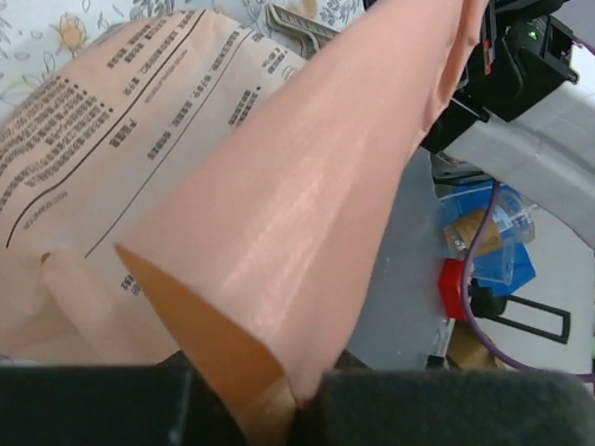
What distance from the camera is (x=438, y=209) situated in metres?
0.815

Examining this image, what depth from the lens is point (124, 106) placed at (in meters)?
0.203

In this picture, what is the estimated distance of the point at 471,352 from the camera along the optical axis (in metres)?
2.037

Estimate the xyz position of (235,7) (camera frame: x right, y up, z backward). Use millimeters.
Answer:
(-51, 175, -375)

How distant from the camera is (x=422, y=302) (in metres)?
0.751

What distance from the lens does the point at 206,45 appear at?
227 mm

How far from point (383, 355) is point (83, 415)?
630 millimetres

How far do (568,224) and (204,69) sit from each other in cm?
39.3

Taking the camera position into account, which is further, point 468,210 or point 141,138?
point 468,210

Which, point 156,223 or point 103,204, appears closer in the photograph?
point 156,223

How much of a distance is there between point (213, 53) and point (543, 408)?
225 mm

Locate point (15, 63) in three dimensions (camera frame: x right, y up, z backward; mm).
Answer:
(-146, 83, -232)

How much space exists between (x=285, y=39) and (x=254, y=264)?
0.415m

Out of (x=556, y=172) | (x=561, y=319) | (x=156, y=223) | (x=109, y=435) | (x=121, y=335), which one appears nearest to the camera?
(x=109, y=435)

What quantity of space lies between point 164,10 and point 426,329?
63.5cm

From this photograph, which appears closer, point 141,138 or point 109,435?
point 109,435

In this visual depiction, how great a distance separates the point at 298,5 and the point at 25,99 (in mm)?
297

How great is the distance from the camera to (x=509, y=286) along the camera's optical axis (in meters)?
0.913

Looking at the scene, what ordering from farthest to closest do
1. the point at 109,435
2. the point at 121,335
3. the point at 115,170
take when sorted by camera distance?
1. the point at 115,170
2. the point at 121,335
3. the point at 109,435

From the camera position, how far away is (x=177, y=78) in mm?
216

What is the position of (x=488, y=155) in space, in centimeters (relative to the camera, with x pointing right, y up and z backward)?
(17.1, 6.1, -42.5)

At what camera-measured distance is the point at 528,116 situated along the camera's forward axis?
15.09 inches

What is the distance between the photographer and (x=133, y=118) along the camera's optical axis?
20.2 centimetres
